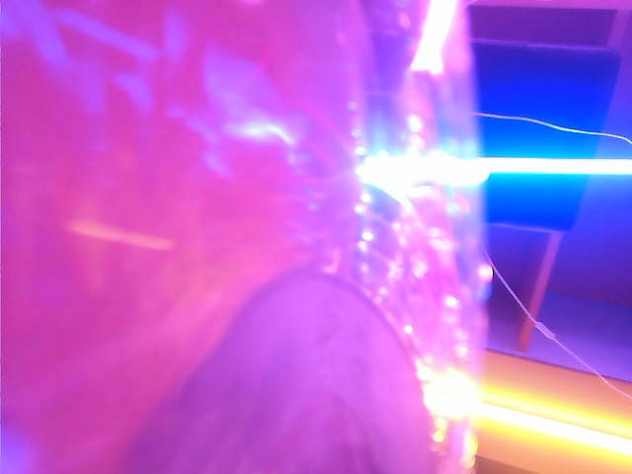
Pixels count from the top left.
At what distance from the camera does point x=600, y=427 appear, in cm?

140.6 centimeters

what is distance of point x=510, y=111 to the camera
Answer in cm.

101.4 centimeters

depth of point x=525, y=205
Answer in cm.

106.7 centimeters

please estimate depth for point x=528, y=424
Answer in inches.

56.8 inches

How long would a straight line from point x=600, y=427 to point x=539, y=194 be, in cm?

86.6 centimeters

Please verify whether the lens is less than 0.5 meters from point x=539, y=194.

no

